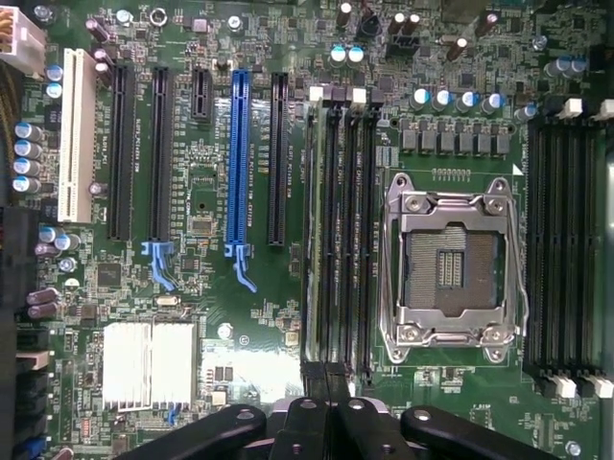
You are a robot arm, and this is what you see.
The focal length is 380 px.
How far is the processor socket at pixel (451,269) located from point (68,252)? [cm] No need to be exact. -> About 20 cm, straight-line.
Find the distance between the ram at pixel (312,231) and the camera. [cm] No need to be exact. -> Close to 20 cm.
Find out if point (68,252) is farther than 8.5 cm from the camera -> Yes.
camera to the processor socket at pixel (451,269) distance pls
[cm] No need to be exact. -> It's roughly 20 cm from the lens.
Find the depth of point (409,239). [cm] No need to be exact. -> 20 cm, roughly.
